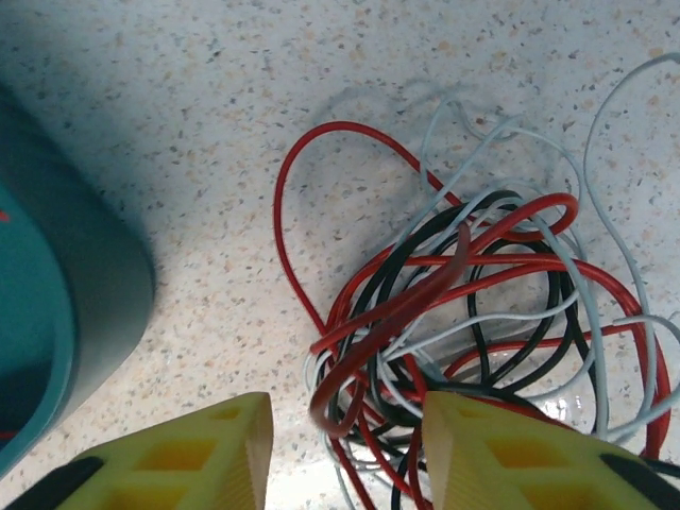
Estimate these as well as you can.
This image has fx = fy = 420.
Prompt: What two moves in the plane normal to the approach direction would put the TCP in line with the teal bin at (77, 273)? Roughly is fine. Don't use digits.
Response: three inches left / one inch up

